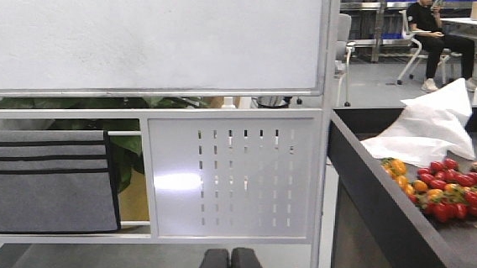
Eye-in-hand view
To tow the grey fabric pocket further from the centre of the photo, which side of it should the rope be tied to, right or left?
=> Left.
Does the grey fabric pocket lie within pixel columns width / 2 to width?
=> No.
